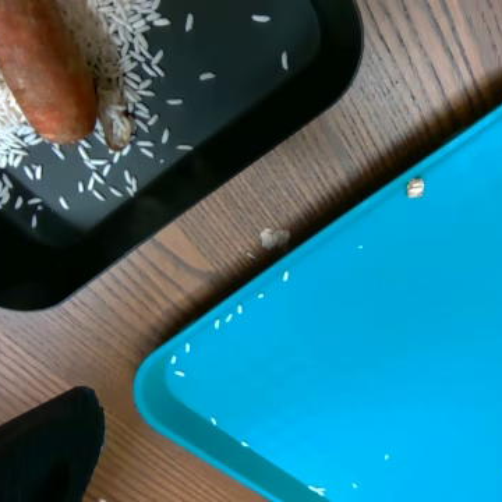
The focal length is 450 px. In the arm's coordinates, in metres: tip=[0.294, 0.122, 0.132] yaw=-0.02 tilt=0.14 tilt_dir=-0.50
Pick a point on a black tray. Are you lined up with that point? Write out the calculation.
Black tray: pixel (18, 264)
Going straight down, the gripper lands at: (282, 177)
Error right in the picture ≈ -0.121 m
Error up in the picture ≈ -0.030 m
Picture right, in the arm's axes = (cos(yaw), sin(yaw)) = (cos(-0.02), sin(-0.02)) = (1.000, -0.020)
Picture up, in the arm's axes = (-sin(yaw), cos(yaw)) = (0.020, 1.000)
Move = error right × picture right + error up × picture up = -0.121 × (1.000, -0.020) + (-0.030) × (0.020, 1.000) = (-0.122, -0.028) m
New position = tip + move = (0.294, 0.122) + (-0.122, -0.028) = (0.172, 0.094) m
Distance to move = √((-0.122)² + (-0.028)²) = 0.125 m
Lined up (within 0.02 m)? 0.125 ≥ 0.02, so no
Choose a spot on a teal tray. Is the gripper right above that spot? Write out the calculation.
Teal tray: pixel (371, 367)
Going straight down, the gripper lands at: (282, 177)
Error right in the picture ≈ 0.051 m
Error up in the picture ≈ -0.124 m
Picture right, in the arm's axes = (cos(yaw), sin(yaw)) = (cos(-0.02), sin(-0.02)) = (1.000, -0.020)
Picture up, in the arm's axes = (-sin(yaw), cos(yaw)) = (0.020, 1.000)
Move = error right × picture right + error up × picture up = 0.051 × (1.000, -0.020) + (-0.124) × (0.020, 1.000) = (0.049, -0.125) m
New position = tip + move = (0.294, 0.122) + (0.049, -0.125) = (0.343, -0.003) m
Distance to move = √(0.049² + (-0.125)²) = 0.134 m
Lined up (within 0.02 m)? 0.134 ≥ 0.02, so no
